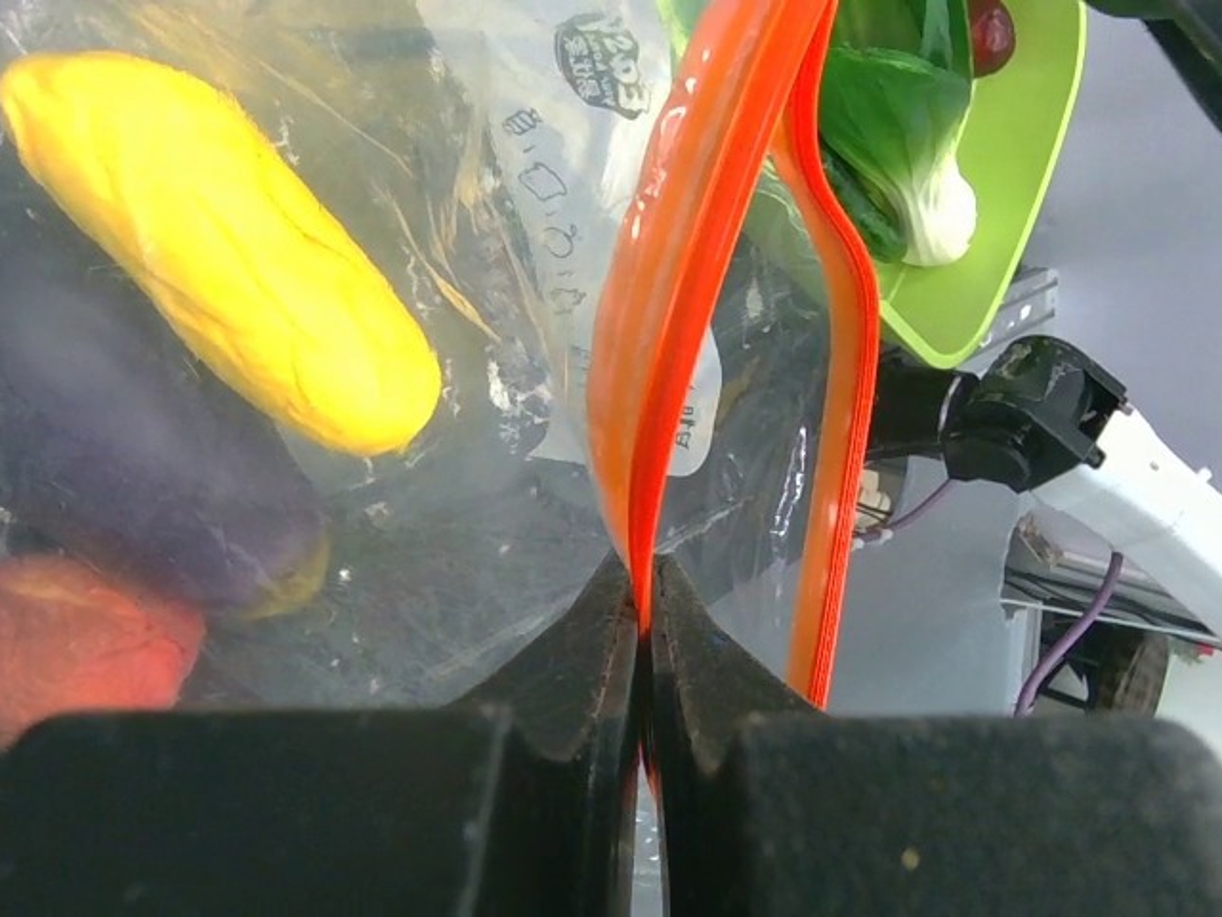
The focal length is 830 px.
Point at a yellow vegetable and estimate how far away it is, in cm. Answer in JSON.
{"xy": [144, 151], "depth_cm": 18.9}
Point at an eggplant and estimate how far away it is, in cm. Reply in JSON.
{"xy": [88, 373], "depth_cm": 22.6}
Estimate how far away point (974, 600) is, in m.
0.795
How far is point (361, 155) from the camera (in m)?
0.308
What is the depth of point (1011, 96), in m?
0.556
